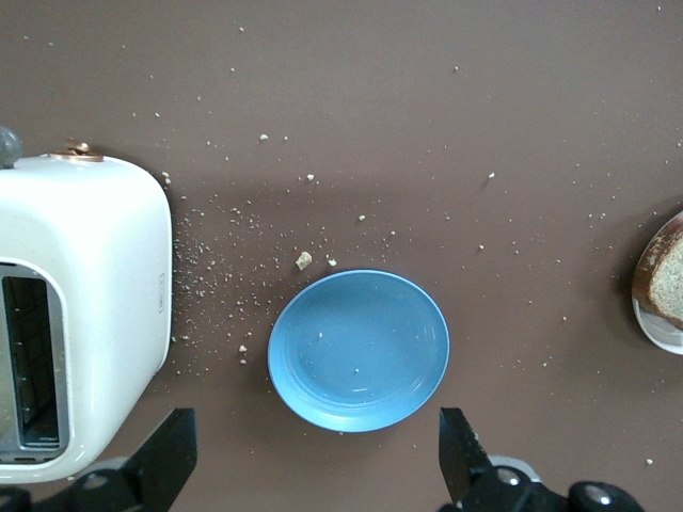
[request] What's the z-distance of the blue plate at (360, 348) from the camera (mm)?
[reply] 465
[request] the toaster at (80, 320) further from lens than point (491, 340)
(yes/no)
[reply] No
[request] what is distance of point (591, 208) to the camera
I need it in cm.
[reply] 45.2
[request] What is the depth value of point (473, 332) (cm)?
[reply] 48.2
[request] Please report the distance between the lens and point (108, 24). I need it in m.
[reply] 0.352
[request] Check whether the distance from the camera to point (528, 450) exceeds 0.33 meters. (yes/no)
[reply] Yes
